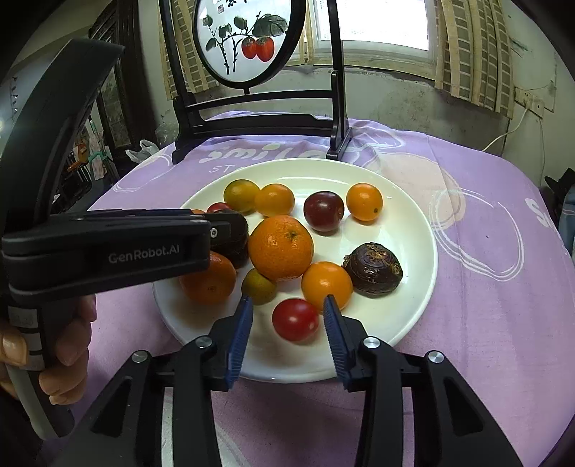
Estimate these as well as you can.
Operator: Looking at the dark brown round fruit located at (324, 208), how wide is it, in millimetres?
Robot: roughly 37 mm
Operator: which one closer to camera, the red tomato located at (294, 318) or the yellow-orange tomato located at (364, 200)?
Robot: The red tomato is closer.
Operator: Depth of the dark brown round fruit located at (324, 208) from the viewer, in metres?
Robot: It's 0.194 m away.
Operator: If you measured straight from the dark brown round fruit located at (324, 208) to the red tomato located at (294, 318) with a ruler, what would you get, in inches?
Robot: About 4.1 in.
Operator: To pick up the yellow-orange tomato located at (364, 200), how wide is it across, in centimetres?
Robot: Best guess: 3.8 cm.
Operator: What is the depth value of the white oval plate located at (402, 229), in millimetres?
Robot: Estimated at 193 mm.
